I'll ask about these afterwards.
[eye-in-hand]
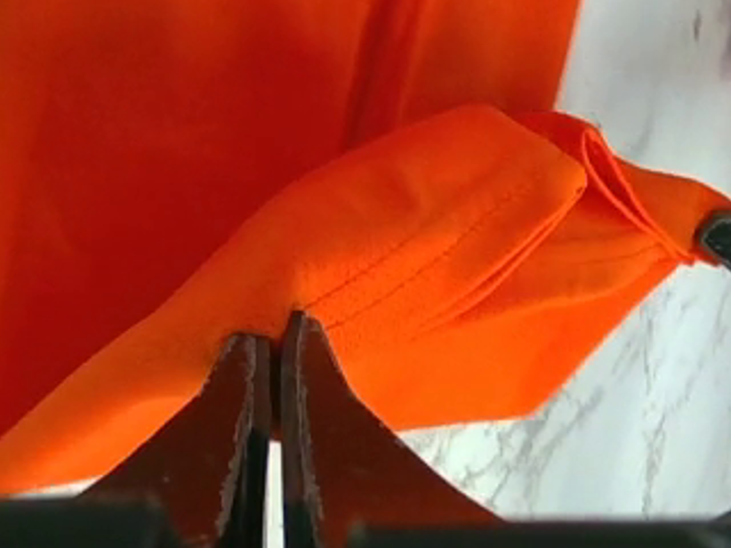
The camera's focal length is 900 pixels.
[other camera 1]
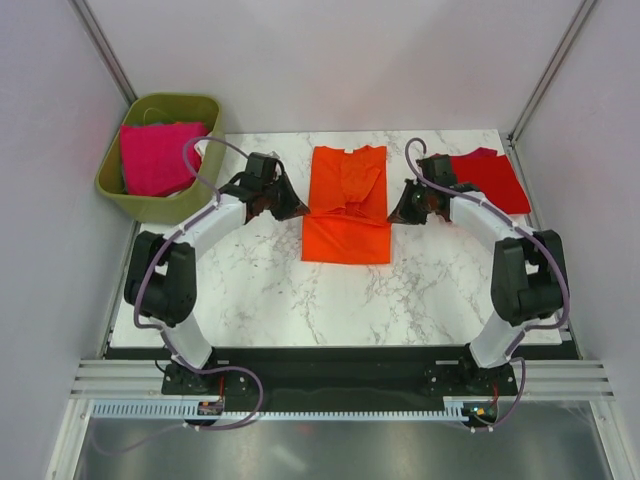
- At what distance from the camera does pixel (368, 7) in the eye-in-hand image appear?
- Around 10.5 inches.
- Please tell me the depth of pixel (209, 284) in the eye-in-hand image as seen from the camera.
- Around 6.4 inches.
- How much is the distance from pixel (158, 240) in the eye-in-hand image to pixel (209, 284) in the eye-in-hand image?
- Around 3.7 inches.
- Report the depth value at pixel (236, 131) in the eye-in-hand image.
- Around 10.1 inches.
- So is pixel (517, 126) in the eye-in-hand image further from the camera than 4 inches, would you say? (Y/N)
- Y.
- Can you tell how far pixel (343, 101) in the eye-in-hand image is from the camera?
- Around 10.8 inches.
